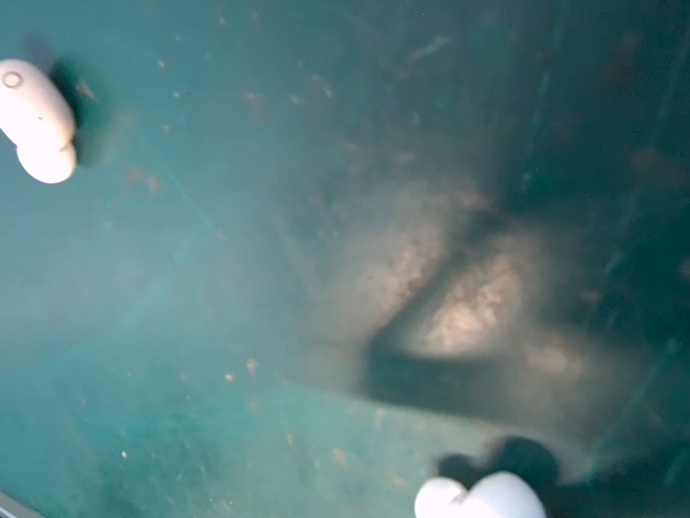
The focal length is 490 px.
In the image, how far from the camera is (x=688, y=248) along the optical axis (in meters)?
0.064

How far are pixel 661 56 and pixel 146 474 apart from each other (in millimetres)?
207

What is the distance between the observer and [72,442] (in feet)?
0.747

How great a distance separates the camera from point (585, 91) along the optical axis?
6.4cm

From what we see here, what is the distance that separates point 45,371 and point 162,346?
0.312 ft

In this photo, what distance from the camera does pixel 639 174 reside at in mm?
64

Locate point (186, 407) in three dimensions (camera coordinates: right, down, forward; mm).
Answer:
(-49, 44, 157)

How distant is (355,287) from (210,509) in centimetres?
12.1

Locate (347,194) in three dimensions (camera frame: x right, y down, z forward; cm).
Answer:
(0.1, -1.1, 9.2)

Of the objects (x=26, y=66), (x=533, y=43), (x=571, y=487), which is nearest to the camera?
(x=533, y=43)

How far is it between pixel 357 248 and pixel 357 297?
0.034ft

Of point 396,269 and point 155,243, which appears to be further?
point 155,243

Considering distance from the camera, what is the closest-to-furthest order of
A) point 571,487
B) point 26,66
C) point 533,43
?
point 533,43, point 571,487, point 26,66

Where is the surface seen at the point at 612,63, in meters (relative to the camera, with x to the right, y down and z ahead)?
(0.034, -0.023, 0.061)

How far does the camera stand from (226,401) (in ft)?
0.467

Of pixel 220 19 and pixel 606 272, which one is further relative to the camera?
pixel 220 19

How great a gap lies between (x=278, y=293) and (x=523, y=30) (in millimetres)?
71

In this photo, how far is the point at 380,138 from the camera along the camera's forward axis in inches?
3.29

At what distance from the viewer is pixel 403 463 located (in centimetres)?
11.1

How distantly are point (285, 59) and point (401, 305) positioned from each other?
0.155 feet

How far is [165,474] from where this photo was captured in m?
0.186

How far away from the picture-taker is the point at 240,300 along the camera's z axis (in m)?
0.121

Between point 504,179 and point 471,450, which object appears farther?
point 471,450
